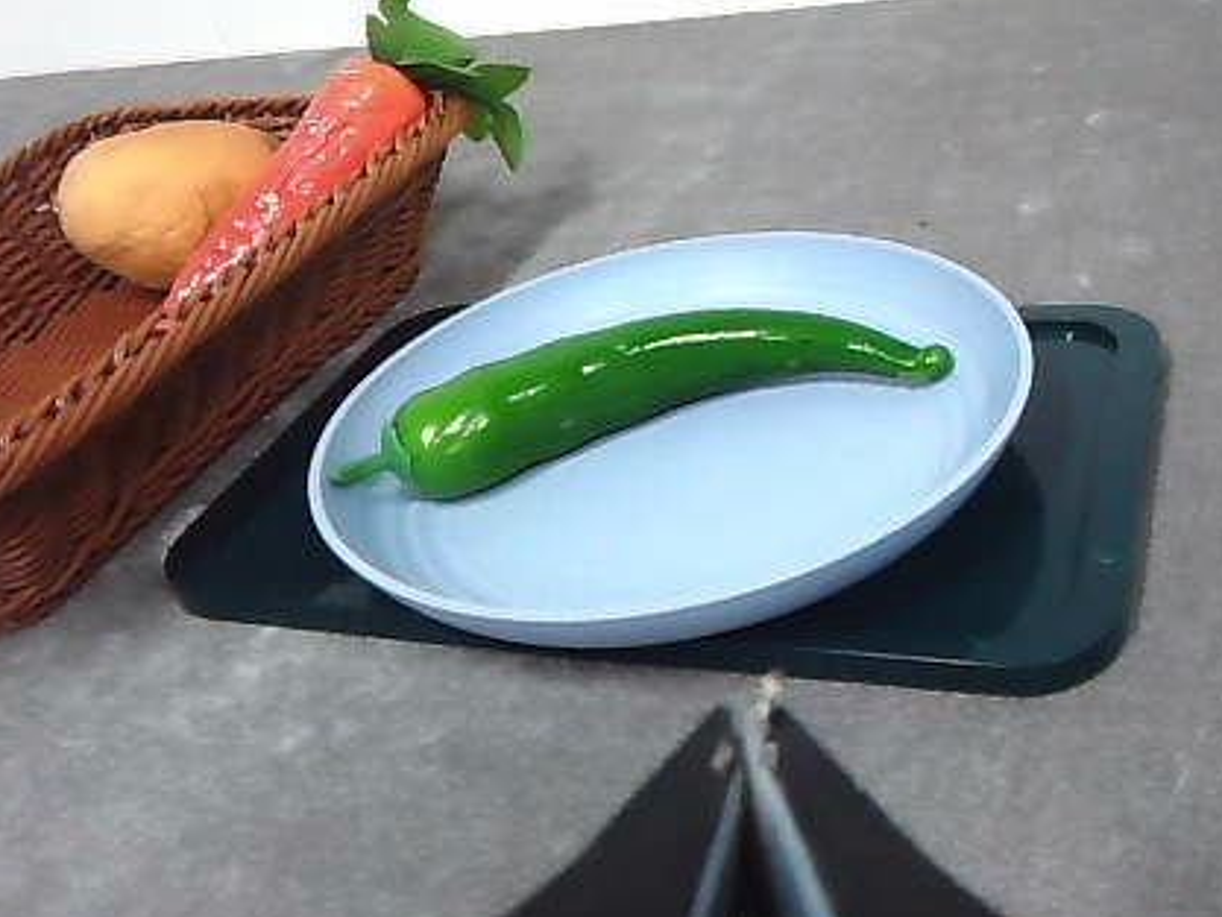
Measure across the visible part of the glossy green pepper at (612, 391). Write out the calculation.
Real span ≈ 14.5 cm
Edges: (374, 451), (871, 328)
Span in the image = √((871 - 374)² + (451 - 328)²) = 512 px
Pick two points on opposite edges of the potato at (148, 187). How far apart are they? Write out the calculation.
Real span ≈ 6.8 cm
Edges: (88, 260), (205, 121)
Span in the image = √((205 - 88)² + (260 - 121)²) = 182 px
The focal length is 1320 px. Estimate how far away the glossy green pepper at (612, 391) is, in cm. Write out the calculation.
Distance = focal length × real span / span in the image = 1320 × 14.5 / 512 = 37.4 cm
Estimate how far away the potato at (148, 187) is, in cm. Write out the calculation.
Distance = focal length × real span / span in the image = 1320 × 6.8 / 182 = 49.3 cm
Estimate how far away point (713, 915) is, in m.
0.100
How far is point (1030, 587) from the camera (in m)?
0.306
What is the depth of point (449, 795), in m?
0.292
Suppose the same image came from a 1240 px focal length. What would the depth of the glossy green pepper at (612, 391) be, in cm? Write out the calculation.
Distance = focal length × real span / span in the image = 1240 × 14.5 / 512 = 35.1 cm
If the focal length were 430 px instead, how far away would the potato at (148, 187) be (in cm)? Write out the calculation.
Distance = focal length × real span / span in the image = 430 × 6.8 / 182 = 16.1 cm
